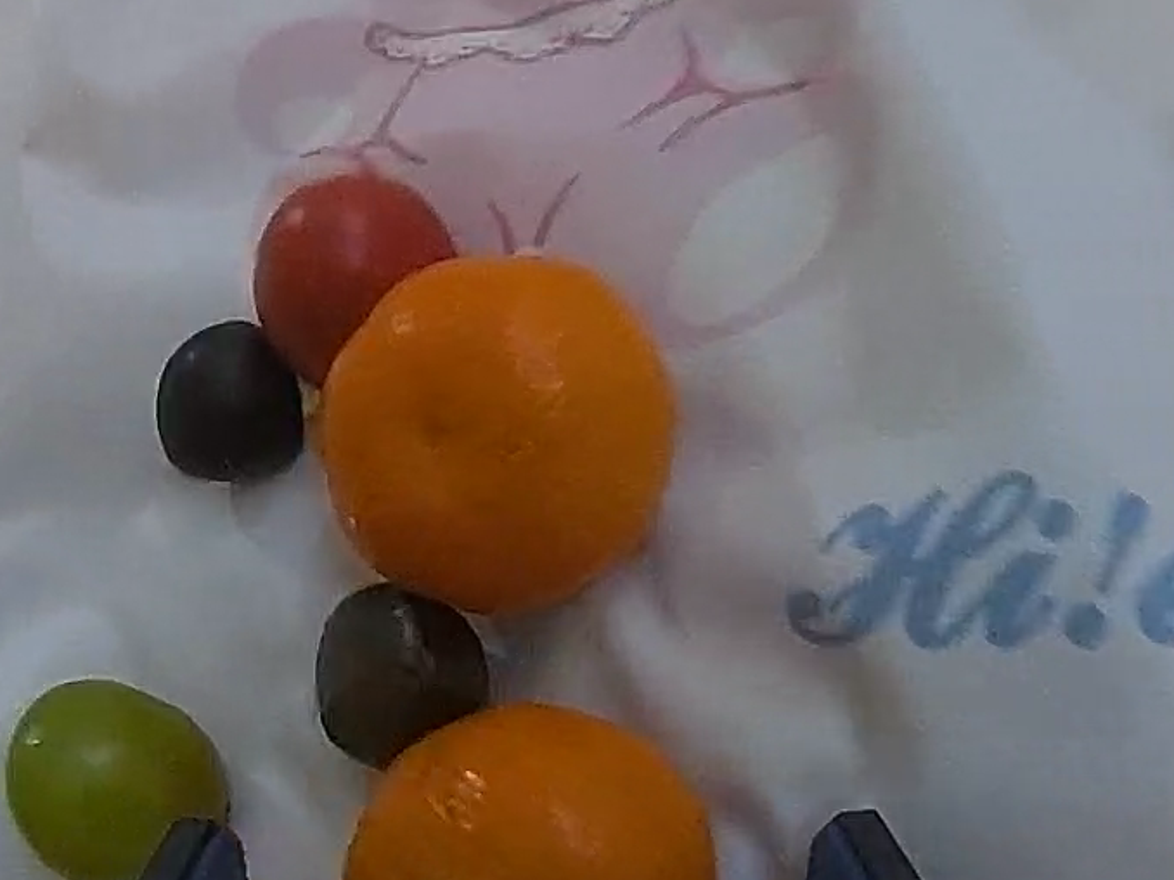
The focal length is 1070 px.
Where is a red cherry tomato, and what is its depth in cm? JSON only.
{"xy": [343, 241], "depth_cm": 14.1}
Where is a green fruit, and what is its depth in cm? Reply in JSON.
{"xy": [103, 766], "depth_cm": 13.6}
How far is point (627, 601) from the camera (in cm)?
13.1
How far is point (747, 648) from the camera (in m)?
0.12
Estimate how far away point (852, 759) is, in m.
0.12
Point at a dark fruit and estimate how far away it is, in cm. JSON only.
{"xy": [227, 399], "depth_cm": 15.2}
